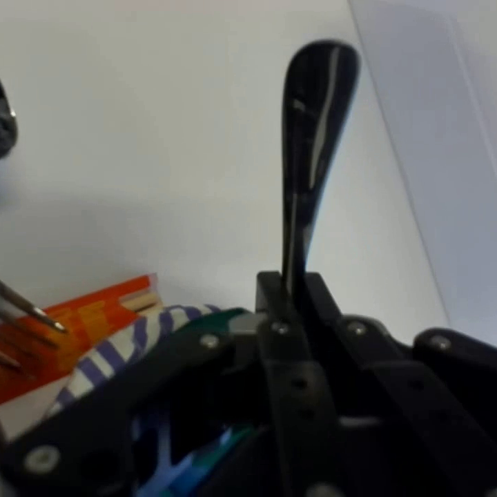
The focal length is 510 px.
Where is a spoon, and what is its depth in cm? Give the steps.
Pixel: (317, 117)
Opposite edges: (283, 273), (329, 40)
Size in the image = √((329 - 283)² + (273 - 40)²) = 237 px
Actual size ≈ 6.8 cm
Depth = focal length × actual size / size in the image = 510 × 6.8 / 237 = 14.6 cm
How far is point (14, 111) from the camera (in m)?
0.21
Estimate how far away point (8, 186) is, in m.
0.20
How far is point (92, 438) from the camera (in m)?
0.09
